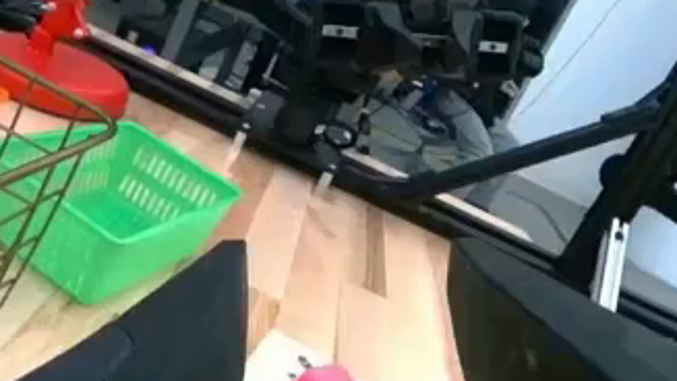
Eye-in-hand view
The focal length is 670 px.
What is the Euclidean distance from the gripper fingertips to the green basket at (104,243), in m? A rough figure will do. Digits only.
0.28
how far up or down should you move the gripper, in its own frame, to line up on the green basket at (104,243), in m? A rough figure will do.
down 0.11
